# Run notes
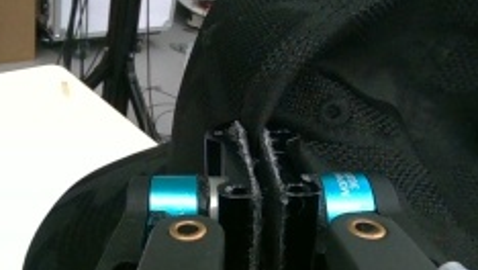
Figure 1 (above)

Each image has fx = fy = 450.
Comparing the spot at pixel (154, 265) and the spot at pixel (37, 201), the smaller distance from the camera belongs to the spot at pixel (154, 265).
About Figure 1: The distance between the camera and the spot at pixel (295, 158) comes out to 0.096 m.
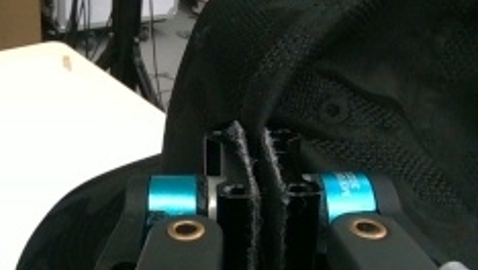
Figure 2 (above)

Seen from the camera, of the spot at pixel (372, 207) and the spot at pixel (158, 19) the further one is the spot at pixel (158, 19).
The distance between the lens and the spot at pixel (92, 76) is 0.699 m.
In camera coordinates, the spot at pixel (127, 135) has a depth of 0.578 m.
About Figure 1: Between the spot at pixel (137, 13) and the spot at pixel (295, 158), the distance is 1.514 m.
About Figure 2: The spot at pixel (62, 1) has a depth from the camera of 2.068 m.
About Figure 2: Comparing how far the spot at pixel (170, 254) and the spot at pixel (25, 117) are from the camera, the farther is the spot at pixel (25, 117).
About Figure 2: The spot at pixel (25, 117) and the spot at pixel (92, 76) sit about 0.153 m from each other.
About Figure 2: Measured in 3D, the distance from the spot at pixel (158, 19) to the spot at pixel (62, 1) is 0.711 m.
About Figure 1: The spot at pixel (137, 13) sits 1.504 m from the camera.
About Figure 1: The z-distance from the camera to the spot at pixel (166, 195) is 0.084 m.
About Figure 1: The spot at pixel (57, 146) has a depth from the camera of 0.603 m.
